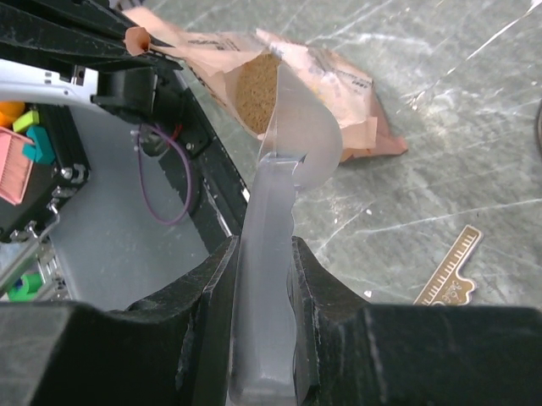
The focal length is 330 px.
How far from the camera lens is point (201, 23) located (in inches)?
22.85

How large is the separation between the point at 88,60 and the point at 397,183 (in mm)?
353

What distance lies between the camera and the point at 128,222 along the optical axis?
2.109 feet

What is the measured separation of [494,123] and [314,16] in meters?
0.285

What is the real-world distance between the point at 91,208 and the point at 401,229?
0.616m

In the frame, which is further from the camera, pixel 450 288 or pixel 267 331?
pixel 450 288

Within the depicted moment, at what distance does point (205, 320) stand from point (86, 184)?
74.3cm

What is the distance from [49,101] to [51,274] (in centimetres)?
47.4

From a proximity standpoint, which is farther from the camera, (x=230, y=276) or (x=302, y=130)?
(x=302, y=130)

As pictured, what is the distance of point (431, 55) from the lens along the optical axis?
0.407 meters

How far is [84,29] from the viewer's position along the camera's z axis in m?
0.232

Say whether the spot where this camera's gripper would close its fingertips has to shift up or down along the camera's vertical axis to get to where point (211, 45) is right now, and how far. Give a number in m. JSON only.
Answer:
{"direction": "up", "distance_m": 0.143}

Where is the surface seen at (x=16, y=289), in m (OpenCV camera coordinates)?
(-0.653, 0.222, 0.825)

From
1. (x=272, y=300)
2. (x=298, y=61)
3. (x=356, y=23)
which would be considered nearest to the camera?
(x=272, y=300)

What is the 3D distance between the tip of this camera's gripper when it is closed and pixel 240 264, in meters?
0.016

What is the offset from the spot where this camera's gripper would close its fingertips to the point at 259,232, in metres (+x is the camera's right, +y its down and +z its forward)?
(-0.003, -0.005, 0.000)

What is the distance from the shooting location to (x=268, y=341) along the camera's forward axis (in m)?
0.125

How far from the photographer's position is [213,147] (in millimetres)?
556

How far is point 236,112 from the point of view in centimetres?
27.4

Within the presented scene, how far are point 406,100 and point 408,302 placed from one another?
0.831 ft

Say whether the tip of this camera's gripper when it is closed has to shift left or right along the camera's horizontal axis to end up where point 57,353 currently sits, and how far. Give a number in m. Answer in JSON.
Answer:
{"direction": "left", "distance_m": 0.016}

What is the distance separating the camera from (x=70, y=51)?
0.228m

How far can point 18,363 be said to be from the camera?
3.0cm

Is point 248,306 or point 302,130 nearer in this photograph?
point 248,306

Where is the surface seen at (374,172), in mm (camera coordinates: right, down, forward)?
(127, -37, 434)

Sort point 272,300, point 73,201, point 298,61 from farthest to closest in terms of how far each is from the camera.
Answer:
1. point 73,201
2. point 298,61
3. point 272,300

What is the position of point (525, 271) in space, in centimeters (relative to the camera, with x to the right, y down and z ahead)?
(26.9, 7.7, 35.6)
